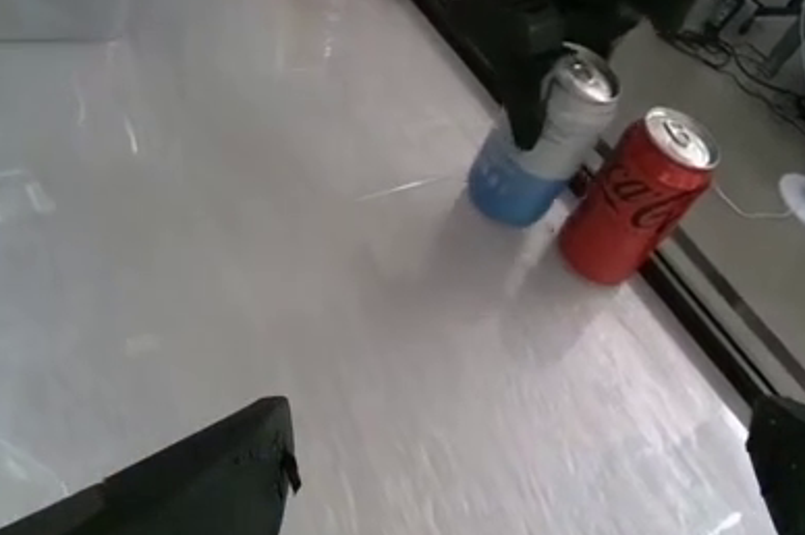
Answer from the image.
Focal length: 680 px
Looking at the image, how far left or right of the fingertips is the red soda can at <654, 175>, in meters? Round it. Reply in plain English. The side-to-side move that centers the gripper on the red soda can at <654, 175> is 0.11 meters right.
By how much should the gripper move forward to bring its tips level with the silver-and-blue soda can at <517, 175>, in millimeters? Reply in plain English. The axial distance from the jaws to the silver-and-blue soda can at <517, 175> is 375 millimeters.
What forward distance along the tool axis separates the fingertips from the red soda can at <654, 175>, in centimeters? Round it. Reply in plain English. Along where the gripper points, the separation between its tips and the red soda can at <654, 175> is 33 centimeters.
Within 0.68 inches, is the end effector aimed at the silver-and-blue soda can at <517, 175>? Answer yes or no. No.
